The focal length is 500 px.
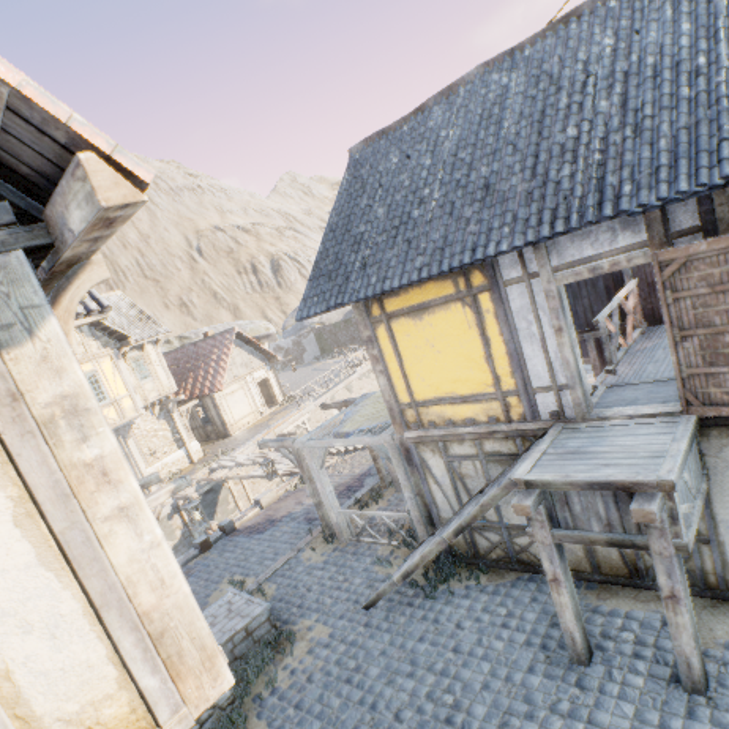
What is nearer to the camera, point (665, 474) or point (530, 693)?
point (665, 474)

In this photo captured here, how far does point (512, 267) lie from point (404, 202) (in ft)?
8.85

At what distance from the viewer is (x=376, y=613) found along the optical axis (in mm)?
9669

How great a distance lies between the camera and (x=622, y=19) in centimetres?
808

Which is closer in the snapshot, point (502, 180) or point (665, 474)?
point (665, 474)

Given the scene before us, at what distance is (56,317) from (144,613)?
1822mm

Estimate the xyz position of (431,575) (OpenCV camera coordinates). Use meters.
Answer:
(1.40, 4.46, 10.32)

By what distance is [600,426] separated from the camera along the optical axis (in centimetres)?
753

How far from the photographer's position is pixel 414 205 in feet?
30.2

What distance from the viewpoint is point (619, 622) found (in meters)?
7.68

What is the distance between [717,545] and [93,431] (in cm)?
830

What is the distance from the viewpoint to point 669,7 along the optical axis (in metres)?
7.54

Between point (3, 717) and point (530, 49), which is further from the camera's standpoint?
point (530, 49)

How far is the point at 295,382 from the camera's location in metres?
41.9

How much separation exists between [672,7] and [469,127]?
3.01 metres

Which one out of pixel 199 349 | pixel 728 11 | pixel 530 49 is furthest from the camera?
pixel 199 349

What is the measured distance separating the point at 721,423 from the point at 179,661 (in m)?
7.05

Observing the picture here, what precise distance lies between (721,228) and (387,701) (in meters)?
7.89

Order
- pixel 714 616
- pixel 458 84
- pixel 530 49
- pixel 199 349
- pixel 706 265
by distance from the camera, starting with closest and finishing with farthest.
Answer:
pixel 706 265 < pixel 714 616 < pixel 530 49 < pixel 458 84 < pixel 199 349

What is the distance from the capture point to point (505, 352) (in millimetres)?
8354

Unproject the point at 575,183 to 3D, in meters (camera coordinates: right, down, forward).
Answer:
(2.68, -2.27, 6.92)

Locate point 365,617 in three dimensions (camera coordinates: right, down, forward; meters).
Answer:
(0.01, 5.07, 9.62)

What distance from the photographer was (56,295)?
308cm
